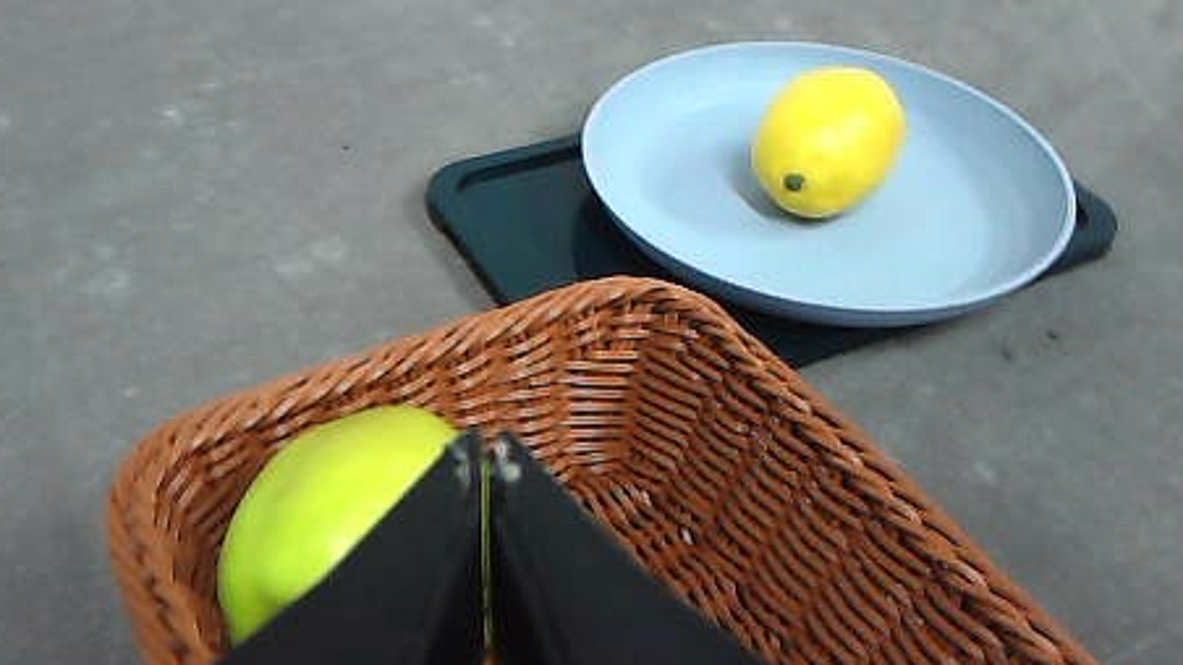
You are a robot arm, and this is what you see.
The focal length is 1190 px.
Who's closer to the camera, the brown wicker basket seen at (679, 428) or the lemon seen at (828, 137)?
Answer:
the brown wicker basket
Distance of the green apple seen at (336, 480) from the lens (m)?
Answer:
0.294 m
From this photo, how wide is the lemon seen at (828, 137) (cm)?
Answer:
6.7 cm
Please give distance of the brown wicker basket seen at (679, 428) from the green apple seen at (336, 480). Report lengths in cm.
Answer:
13.0 cm
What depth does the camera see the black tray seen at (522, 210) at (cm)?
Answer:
51.7 cm
